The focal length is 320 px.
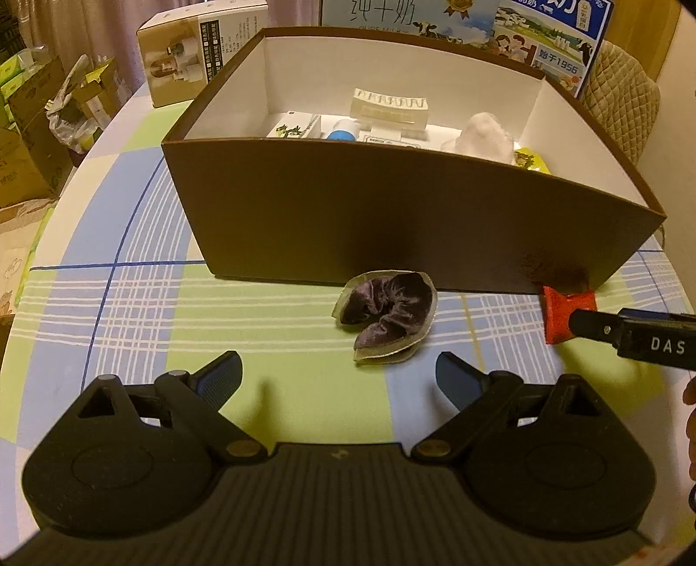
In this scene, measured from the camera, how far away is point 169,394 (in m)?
0.079

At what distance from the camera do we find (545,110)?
29.8 cm

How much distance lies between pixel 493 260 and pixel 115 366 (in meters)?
0.278

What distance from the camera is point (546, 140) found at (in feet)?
1.011

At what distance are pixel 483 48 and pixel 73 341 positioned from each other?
2.141 feet

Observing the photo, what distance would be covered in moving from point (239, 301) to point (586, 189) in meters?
0.239

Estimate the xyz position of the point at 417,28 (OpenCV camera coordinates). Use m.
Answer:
(0.115, -0.364, 0.365)

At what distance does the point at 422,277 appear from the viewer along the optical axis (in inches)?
7.77

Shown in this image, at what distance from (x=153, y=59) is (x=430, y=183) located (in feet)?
1.382

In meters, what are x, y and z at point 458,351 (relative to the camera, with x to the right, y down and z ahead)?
(0.084, 0.053, 0.213)

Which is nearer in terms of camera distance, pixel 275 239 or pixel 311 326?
pixel 275 239

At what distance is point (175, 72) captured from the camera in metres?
0.346

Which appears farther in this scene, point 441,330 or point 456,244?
point 441,330

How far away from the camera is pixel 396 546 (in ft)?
0.118

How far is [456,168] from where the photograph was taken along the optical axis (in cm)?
14.3

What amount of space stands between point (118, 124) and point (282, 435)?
18.59 inches

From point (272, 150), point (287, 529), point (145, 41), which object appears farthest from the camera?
point (145, 41)

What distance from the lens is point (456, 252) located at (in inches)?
7.83

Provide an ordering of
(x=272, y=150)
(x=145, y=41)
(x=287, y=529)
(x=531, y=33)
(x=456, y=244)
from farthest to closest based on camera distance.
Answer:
(x=531, y=33), (x=145, y=41), (x=456, y=244), (x=272, y=150), (x=287, y=529)

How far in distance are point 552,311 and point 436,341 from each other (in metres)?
0.105

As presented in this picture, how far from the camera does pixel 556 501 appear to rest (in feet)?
0.122

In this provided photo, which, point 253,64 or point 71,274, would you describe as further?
point 253,64

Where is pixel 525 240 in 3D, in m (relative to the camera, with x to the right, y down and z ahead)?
(0.120, -0.023, 0.183)
